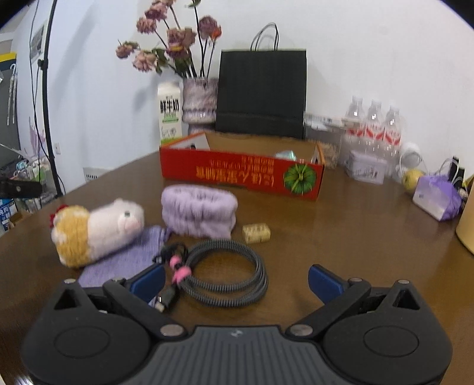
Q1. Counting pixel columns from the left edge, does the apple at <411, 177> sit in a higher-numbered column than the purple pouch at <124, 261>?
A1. yes

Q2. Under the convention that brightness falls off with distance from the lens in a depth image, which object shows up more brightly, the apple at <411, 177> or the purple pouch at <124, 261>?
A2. the purple pouch

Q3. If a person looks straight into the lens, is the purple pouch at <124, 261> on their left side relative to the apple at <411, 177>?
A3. no

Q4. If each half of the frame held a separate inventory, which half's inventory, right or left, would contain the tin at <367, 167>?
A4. right

